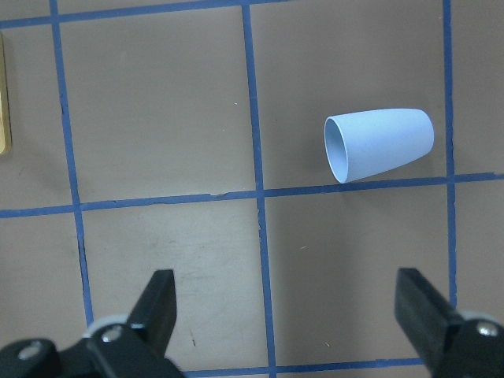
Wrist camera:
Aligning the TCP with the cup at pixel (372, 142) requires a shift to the right.
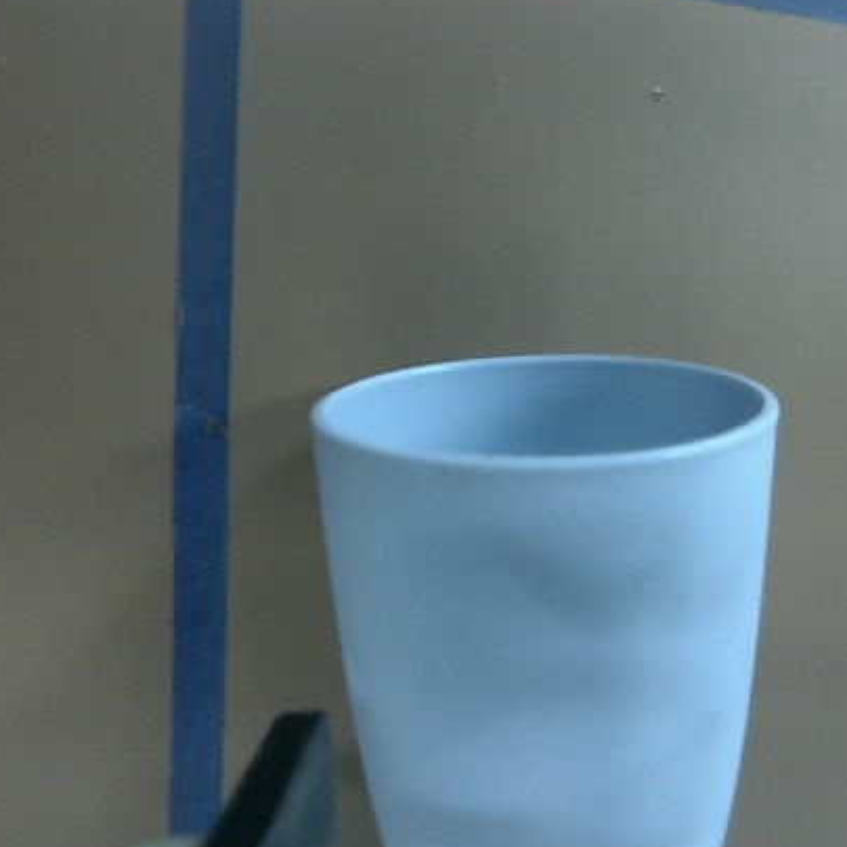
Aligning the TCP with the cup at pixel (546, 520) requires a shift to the left.
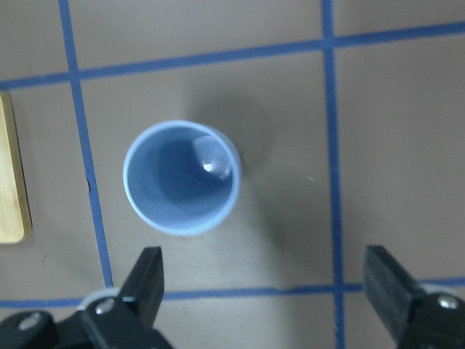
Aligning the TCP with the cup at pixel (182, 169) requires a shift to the left.
